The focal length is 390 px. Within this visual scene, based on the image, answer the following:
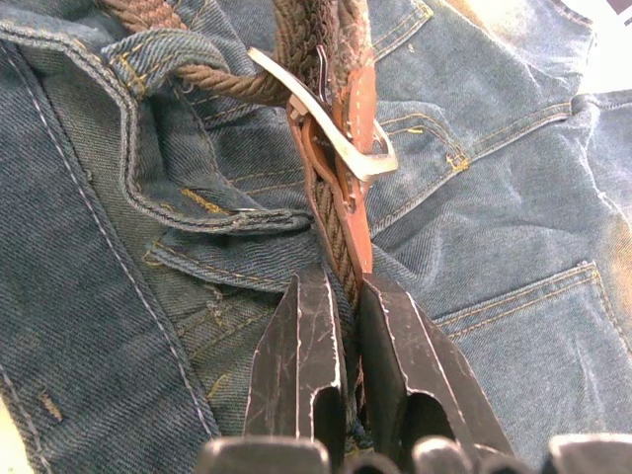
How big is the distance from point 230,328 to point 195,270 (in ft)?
0.069

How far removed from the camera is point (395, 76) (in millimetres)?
215

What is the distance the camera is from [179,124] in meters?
0.131

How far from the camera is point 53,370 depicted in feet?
0.333

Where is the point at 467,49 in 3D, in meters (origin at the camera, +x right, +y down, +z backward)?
(0.098, -0.121, -0.250)

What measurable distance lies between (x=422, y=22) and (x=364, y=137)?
192mm

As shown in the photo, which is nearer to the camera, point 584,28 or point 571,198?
point 571,198

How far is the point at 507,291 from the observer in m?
0.192

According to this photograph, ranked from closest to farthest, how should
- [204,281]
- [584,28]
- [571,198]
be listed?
[204,281] < [571,198] < [584,28]

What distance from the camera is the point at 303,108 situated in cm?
9.7

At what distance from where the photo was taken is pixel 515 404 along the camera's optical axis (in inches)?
6.74

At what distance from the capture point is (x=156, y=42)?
94 mm

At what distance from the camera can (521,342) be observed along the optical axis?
0.607 ft

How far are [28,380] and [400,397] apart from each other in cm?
9.8

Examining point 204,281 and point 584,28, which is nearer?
point 204,281

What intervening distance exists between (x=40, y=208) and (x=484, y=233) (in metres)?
0.188

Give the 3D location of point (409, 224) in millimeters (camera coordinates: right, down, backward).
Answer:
(41, -5, -175)

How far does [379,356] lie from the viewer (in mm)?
71

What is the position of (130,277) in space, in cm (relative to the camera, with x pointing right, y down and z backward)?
(-5.6, 1.3, -11.5)

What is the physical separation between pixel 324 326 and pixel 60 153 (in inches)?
4.04

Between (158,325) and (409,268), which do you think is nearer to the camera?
(158,325)

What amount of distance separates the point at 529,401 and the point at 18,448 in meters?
0.192

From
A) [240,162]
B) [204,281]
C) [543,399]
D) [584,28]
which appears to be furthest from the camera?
[584,28]
